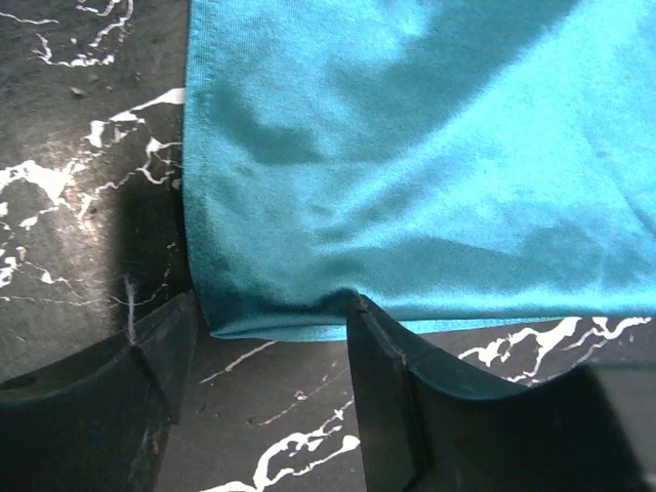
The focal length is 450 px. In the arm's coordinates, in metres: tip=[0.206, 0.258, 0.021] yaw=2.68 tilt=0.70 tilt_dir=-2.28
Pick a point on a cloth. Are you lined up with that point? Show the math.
Cloth: at (455, 153)
Going straight down, the gripper lands at: (265, 298)
Error right in the image: about 0.069 m
Error up in the image: about 0.049 m
Image right, in the arm's axes = (cos(yaw), sin(yaw)) = (cos(2.68), sin(2.68)) = (-0.895, 0.445)
Image up, in the arm's axes = (-sin(yaw), cos(yaw)) = (-0.445, -0.895)
Move = error right * image right + error up * image up = 0.069 * (-0.895, 0.445) + 0.049 * (-0.445, -0.895) = (-0.084, -0.013) m
Target = tip + move = (0.206, 0.258) + (-0.084, -0.013) = (0.122, 0.245) m
Distance to move = sqrt((-0.084)^2 + (-0.013)^2) = 0.085 m
Lined up (within 0.02 m)? 0.085 >= 0.02, so no
